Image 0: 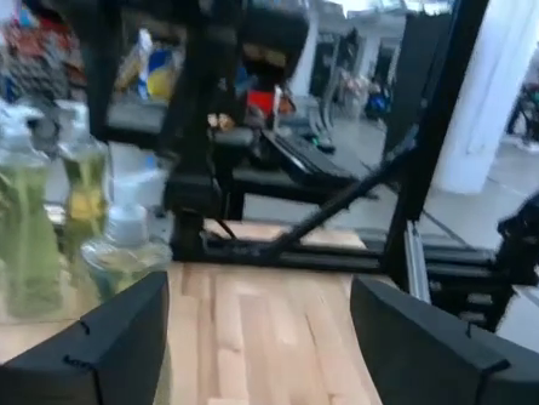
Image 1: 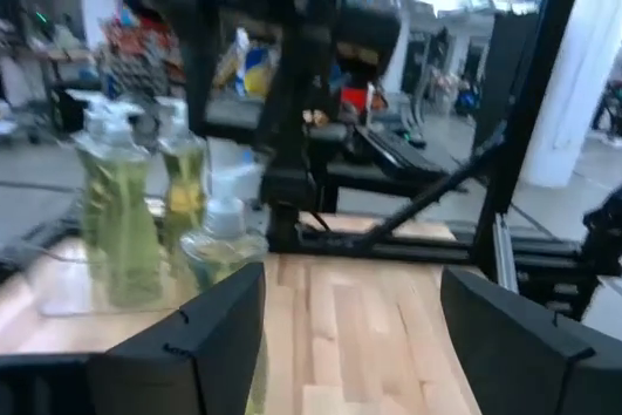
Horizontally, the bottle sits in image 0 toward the left.
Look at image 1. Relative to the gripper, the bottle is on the left.
